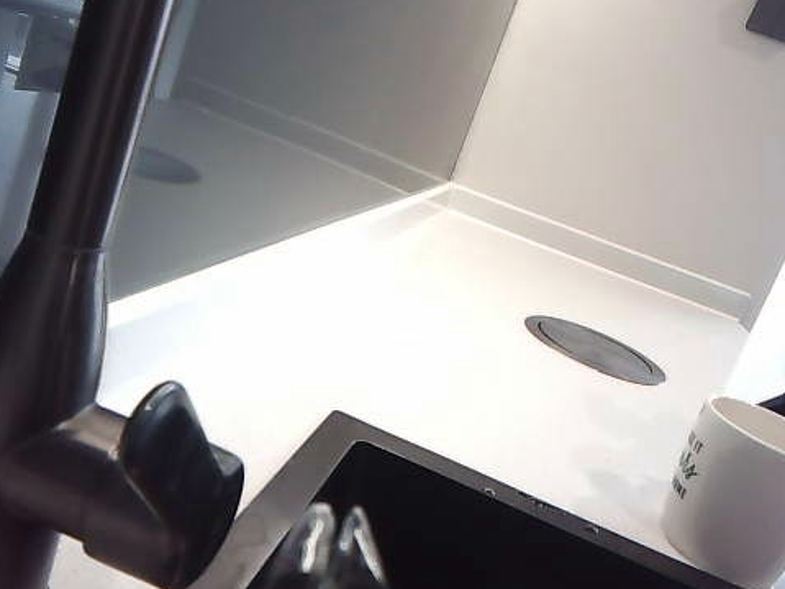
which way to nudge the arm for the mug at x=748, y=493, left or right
Hmm, right.
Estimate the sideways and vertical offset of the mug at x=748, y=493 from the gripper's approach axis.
Go 21 cm right and 27 cm down.
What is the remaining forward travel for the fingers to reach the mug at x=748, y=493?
Approximately 26 cm.
